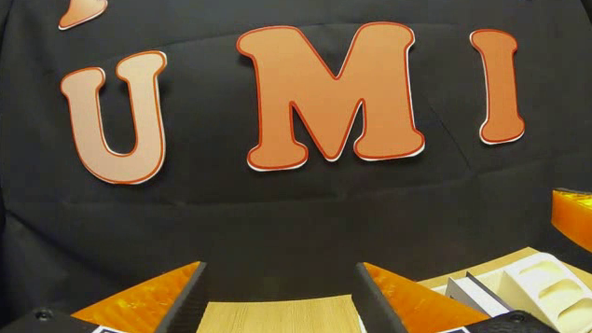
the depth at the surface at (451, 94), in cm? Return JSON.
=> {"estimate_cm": 59.1}
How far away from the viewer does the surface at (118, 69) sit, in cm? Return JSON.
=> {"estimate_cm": 58.2}
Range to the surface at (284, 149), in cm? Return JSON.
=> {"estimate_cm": 60.9}
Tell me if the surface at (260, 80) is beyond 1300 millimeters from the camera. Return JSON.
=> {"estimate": false}
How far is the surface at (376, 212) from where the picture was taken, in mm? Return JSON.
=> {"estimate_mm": 656}
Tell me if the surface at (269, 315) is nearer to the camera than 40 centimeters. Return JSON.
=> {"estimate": false}
